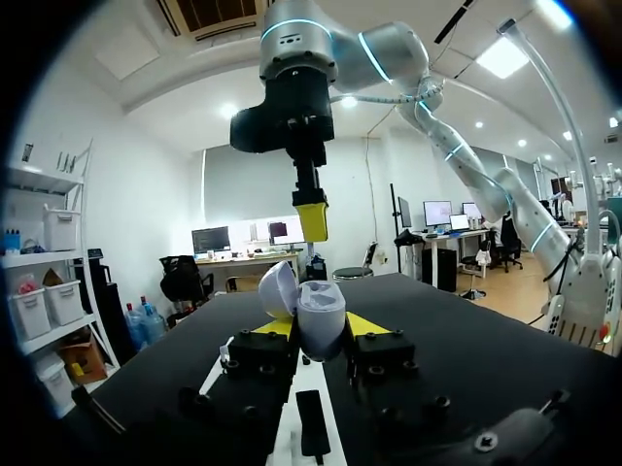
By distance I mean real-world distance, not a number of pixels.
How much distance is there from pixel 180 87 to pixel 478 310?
2.44 m

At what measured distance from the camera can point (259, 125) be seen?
17.2 cm

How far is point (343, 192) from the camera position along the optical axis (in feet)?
9.50

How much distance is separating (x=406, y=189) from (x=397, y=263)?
1.13 metres

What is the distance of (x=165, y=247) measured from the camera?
6.835ft

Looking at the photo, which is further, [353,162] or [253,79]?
[353,162]

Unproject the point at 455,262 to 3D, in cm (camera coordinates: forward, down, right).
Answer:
(205.8, 30.8, 161.1)

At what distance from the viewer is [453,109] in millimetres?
1902

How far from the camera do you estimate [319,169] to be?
112.97 inches

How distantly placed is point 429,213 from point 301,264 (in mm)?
1895

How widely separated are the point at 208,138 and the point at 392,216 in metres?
2.96

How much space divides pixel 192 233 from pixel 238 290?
5.794 ft

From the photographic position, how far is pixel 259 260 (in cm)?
216.4

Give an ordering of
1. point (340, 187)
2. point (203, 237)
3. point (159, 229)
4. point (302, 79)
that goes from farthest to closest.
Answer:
point (340, 187) > point (203, 237) > point (159, 229) > point (302, 79)

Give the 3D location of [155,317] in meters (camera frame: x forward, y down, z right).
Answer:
(1.198, 0.682, -1.391)

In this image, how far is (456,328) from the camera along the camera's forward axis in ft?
0.86

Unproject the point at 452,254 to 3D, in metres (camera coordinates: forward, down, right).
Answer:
(2.068, 0.213, 1.565)

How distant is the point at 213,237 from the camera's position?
8.264 ft

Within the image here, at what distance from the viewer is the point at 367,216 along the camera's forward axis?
291.8cm

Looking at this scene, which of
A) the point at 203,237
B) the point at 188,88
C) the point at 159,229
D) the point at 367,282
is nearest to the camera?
the point at 367,282

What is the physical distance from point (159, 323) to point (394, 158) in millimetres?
3521

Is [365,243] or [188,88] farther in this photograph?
[365,243]

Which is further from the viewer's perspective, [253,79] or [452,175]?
[452,175]
